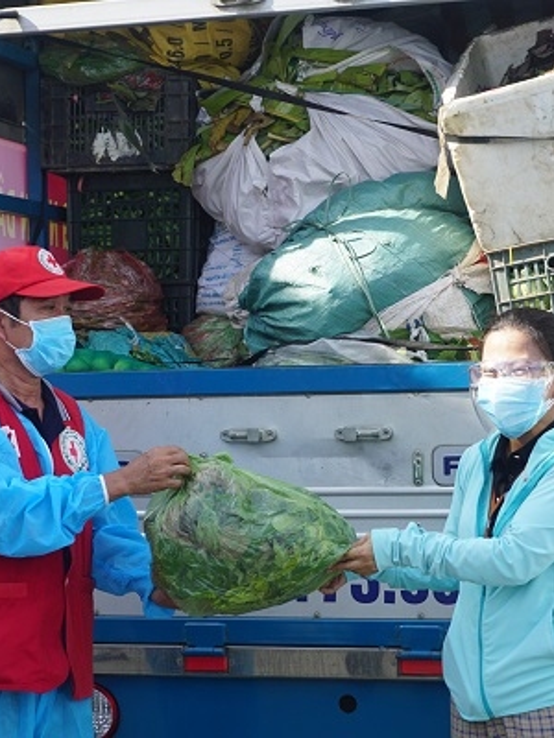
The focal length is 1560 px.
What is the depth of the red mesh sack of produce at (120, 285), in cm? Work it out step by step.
Edges: (72, 309), (165, 309)
Physical size ≈ 30.2 cm
Size in the image = 165 - 72 = 93 px
Distance from the camera = focal length × physical size / size in the image = 1560 × 30.2 / 93 = 506.6 cm
